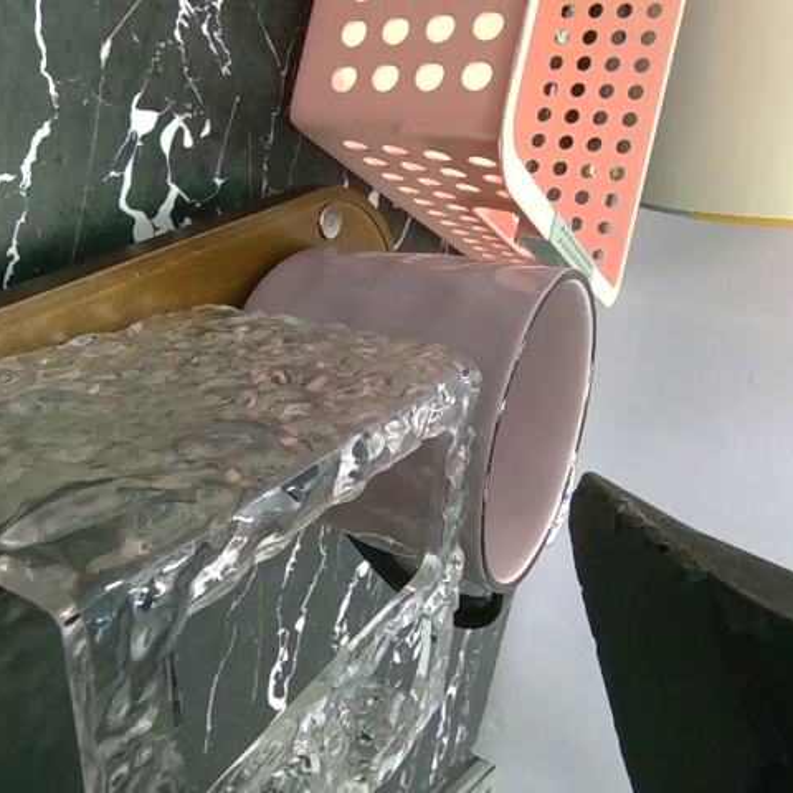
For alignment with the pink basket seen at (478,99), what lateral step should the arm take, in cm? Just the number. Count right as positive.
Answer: +2.7
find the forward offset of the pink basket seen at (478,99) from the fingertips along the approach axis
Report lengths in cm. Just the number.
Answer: 11.5
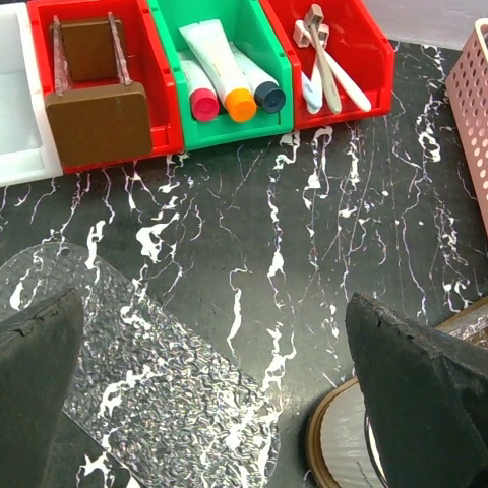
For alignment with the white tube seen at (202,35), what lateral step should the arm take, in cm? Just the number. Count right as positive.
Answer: -1.8
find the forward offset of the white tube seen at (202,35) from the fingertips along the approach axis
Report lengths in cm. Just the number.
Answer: 41.7
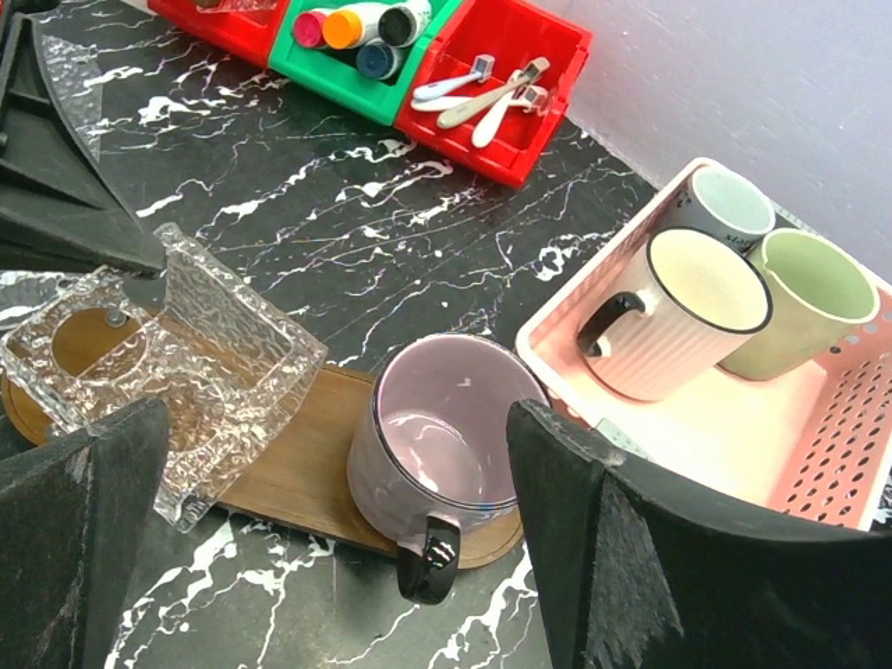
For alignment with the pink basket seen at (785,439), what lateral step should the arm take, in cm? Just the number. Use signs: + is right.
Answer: +32.6
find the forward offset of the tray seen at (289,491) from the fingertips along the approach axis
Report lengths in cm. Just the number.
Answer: 6.6
